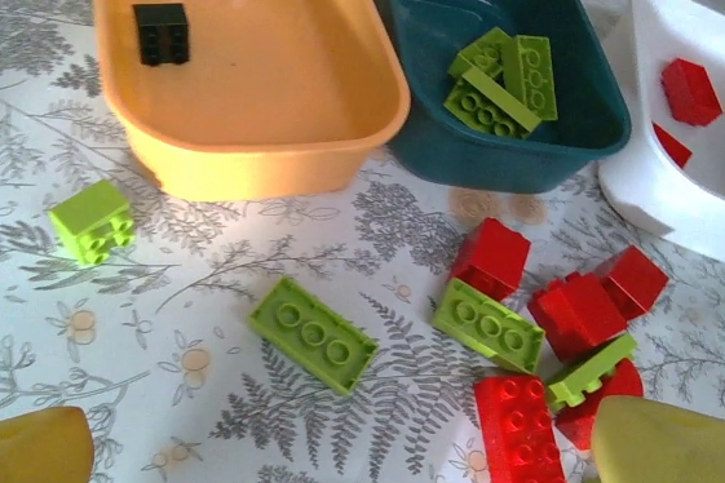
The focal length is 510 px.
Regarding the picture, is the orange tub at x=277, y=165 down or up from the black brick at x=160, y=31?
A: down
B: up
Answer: A
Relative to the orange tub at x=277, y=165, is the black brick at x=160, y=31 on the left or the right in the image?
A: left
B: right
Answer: A
